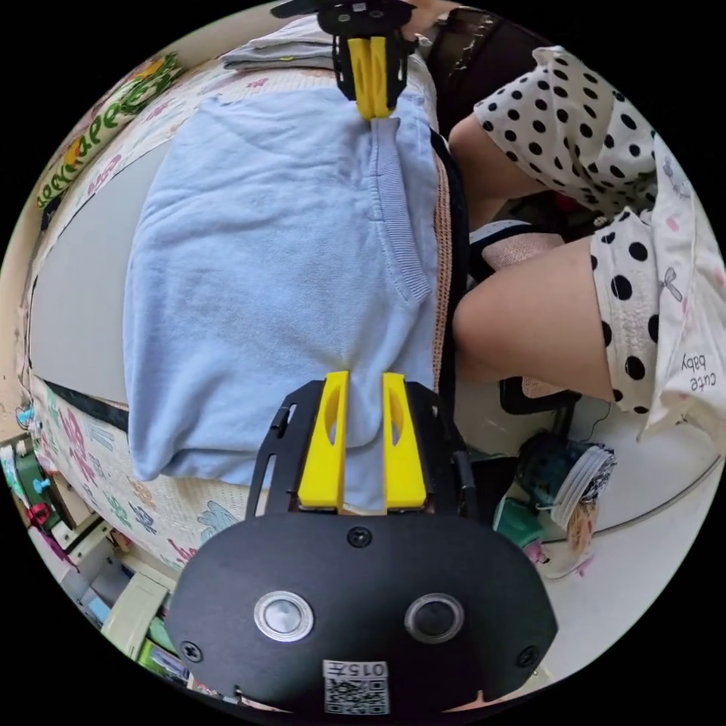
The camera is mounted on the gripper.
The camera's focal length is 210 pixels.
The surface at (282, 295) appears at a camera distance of 16.2cm.
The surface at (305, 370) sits 17.2cm from the camera.
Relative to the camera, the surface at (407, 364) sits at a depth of 18.3cm.
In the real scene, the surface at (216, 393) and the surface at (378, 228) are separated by 20.8cm, point to point.
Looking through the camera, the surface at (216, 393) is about 16.7cm away.
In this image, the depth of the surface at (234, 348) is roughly 16.3cm.
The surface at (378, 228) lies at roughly 16.0cm from the camera.
